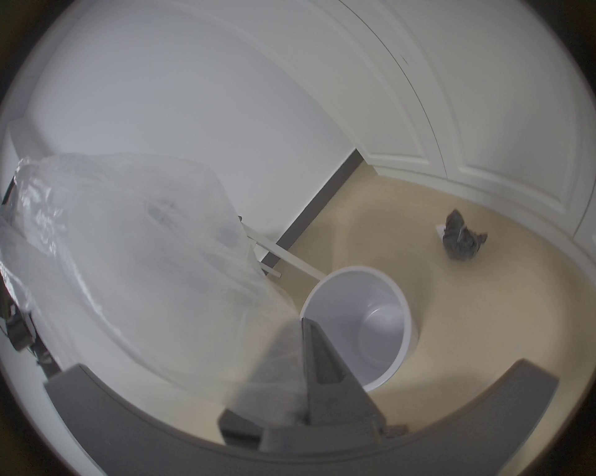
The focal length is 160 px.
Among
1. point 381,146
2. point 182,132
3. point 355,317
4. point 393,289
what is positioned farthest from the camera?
point 182,132

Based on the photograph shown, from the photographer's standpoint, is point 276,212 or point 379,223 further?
point 276,212

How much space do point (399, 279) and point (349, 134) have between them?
1.930 feet

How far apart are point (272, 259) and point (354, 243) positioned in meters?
0.546

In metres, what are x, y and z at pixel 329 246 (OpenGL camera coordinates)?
(0.150, -0.038, -0.756)

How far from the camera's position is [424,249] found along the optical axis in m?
0.415

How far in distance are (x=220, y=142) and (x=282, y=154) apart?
0.310 meters

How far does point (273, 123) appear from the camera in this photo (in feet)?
2.220

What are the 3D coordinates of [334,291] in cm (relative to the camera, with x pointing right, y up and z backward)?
(8.6, -12.3, -35.8)

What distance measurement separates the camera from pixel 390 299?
369mm

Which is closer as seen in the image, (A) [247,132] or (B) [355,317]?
(B) [355,317]

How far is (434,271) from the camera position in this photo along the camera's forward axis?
0.361m

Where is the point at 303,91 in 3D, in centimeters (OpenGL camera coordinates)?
(2.7, 73.9, -63.0)

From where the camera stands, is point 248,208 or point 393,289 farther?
point 248,208

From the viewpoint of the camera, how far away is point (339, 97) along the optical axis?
0.411m

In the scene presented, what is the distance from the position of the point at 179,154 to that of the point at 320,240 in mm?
829

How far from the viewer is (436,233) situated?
1.322ft

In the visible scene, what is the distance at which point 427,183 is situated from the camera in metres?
0.474

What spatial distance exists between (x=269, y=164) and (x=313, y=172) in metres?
0.247

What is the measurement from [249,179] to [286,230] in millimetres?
357

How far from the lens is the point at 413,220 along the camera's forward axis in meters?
0.484

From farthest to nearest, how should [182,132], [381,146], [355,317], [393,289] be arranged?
1. [182,132]
2. [381,146]
3. [355,317]
4. [393,289]

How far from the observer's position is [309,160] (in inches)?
31.88
